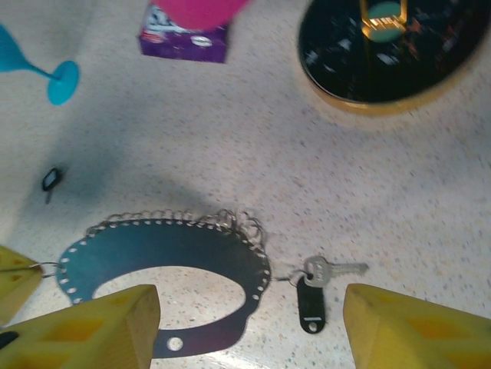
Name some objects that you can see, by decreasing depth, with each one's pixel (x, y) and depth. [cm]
- small black key: [54, 176]; 43.4 cm
- purple box: [159, 36]; 37.0 cm
- metal chain: [225, 220]; 31.1 cm
- dark curved plate: [334, 54]; 27.1 cm
- silver key: [321, 271]; 26.3 cm
- black key tag: [311, 302]; 25.9 cm

